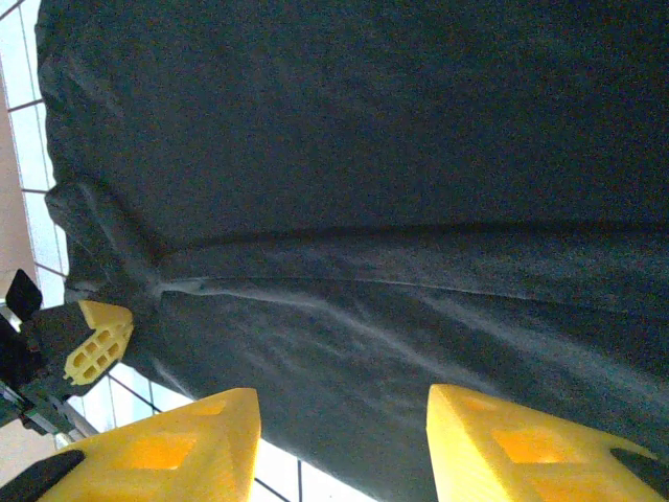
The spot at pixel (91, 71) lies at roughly 34.7cm from the camera.
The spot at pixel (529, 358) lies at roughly 15.9cm from the camera.
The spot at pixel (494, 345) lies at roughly 16.7cm from the camera.
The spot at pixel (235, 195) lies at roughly 25.5cm from the camera.
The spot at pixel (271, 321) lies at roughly 25.6cm from the camera.
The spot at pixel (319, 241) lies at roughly 21.7cm from the camera.
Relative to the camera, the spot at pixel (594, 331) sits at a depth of 14.3cm.
